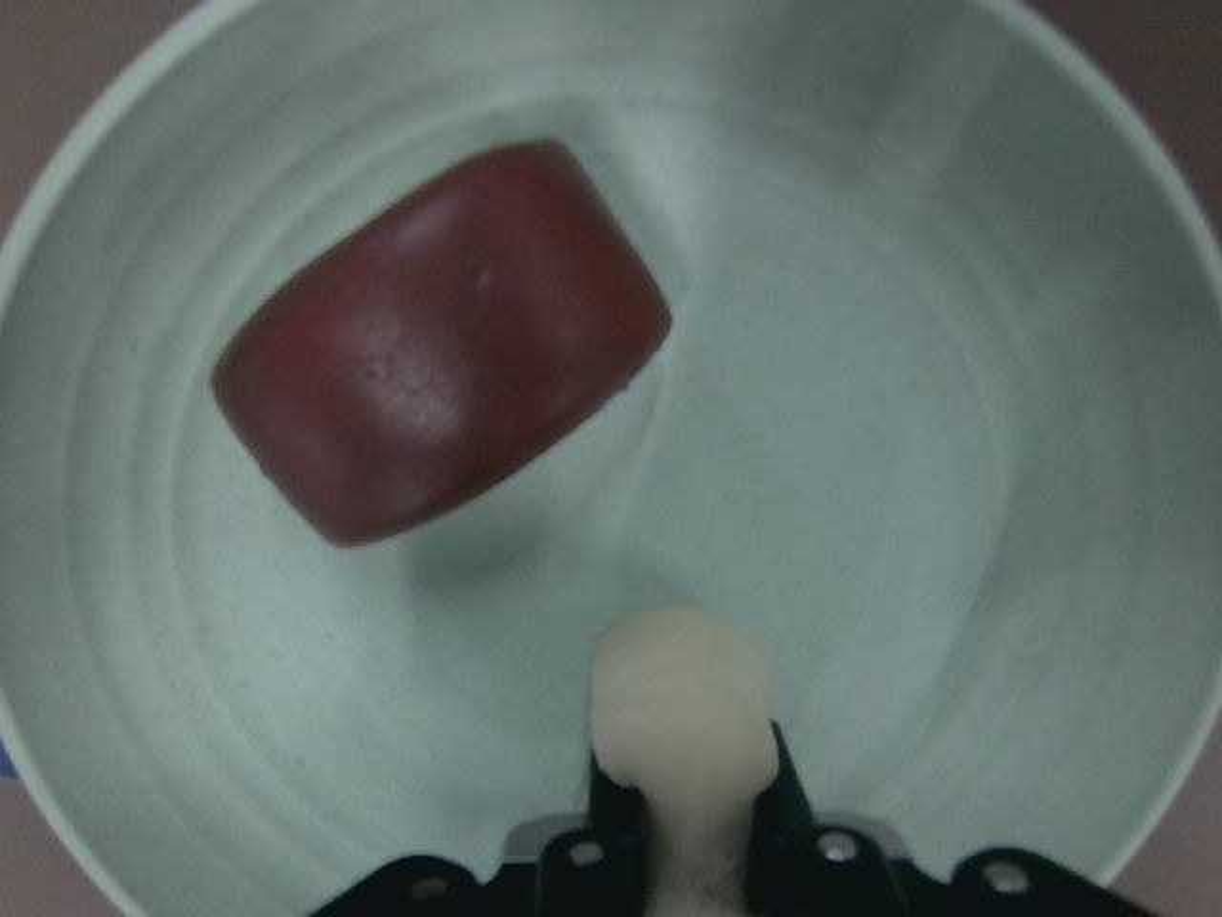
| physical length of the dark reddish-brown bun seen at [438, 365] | 6 cm |
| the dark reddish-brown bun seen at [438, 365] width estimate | 4 cm |
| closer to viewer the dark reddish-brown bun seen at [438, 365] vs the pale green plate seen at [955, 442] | the dark reddish-brown bun |
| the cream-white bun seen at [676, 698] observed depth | 14 cm |
